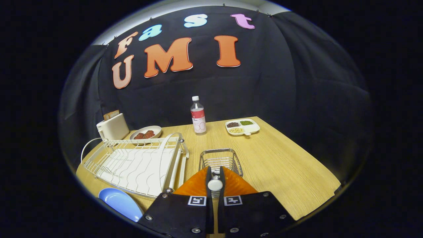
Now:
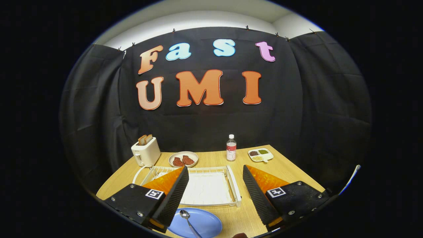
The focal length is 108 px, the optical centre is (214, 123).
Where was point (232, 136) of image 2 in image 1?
[196, 97]
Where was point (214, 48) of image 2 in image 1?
[185, 22]
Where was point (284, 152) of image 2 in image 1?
[278, 128]
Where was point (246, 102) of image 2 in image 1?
[221, 65]
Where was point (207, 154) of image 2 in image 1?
[175, 128]
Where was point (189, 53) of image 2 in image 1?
[159, 31]
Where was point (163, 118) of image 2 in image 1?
[133, 93]
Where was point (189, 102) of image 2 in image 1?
[156, 72]
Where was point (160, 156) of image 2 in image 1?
[128, 134]
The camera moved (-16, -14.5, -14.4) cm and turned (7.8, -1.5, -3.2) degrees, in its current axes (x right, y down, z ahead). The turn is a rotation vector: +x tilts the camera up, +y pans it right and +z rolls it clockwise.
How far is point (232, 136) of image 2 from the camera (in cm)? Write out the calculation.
Same point in image 1: (196, 97)
Lens distortion: too large to triangulate
Depth by eye: about 59.8 cm
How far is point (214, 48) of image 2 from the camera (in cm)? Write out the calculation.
Same point in image 1: (185, 22)
Lens distortion: too large to triangulate
Depth by eye: about 65.5 cm
